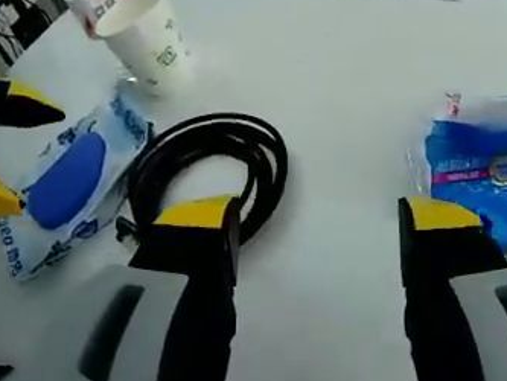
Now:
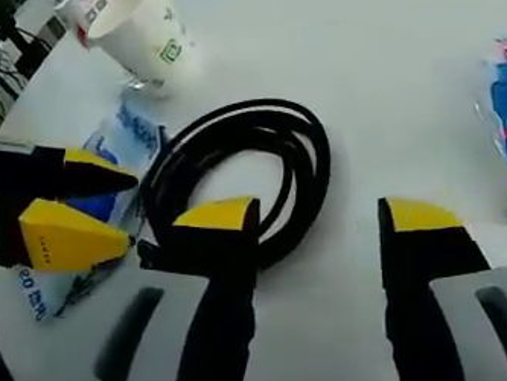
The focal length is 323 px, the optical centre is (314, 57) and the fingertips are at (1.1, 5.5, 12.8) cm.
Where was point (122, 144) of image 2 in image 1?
[113, 130]
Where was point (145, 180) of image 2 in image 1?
[130, 165]
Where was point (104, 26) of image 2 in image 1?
[110, 26]
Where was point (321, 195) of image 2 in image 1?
[275, 201]
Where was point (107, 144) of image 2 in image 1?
[98, 127]
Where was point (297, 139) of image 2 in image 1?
[262, 151]
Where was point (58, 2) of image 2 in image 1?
out of view
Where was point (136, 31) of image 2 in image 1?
[138, 37]
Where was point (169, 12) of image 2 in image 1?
[170, 23]
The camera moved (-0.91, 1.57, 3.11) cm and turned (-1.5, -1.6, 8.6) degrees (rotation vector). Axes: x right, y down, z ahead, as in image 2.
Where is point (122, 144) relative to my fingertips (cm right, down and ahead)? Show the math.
Match in image 1: (113, 130)
Lens distortion: too large to triangulate
Estimated depth ≈ 22.0 cm
Right of the camera ≈ -15.5 cm
Down from the camera ≈ 7.0 cm
From the fingertips = (right, down, depth) − fingertips = (-15.5, 7.0, 22.0) − (1.1, 5.5, 12.8) = (-16.6, 1.5, 9.2) cm
Between the fingers? no
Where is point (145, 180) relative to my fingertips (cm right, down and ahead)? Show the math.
Match in image 1: (130, 165)
Lens distortion: too large to triangulate
Estimated depth ≈ 17.5 cm
Right of the camera ≈ -10.8 cm
Down from the camera ≈ 7.9 cm
From the fingertips = (right, down, depth) − fingertips = (-10.8, 7.9, 17.5) − (1.1, 5.5, 12.8) = (-11.9, 2.4, 4.7) cm
Between the fingers? no
